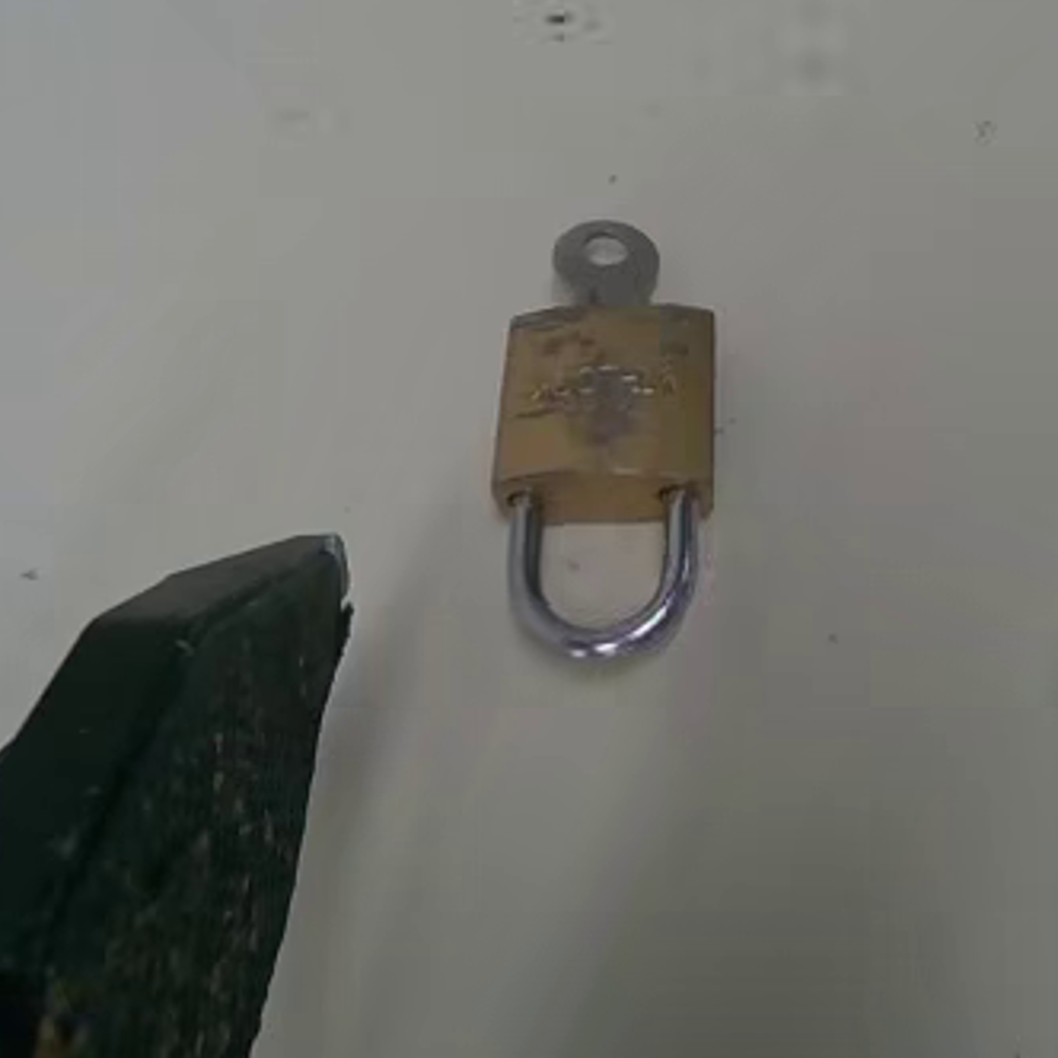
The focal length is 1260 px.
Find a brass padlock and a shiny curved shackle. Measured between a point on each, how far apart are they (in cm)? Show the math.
Brass padlock: at (607, 419), depth ≈ 13.6 cm
Shiny curved shackle: at (654, 619), depth ≈ 13.0 cm
Difference in the image plane ≈ 2.2 cm
Depth difference = 13.6 − 13.0 = 0.6 cm
Total distance = √(difference in the image plane² + depth difference²) = √(2.2² + 0.6²) = 2.3 cm
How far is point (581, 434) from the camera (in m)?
0.14
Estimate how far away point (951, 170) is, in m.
0.16
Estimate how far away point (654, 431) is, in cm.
13.5
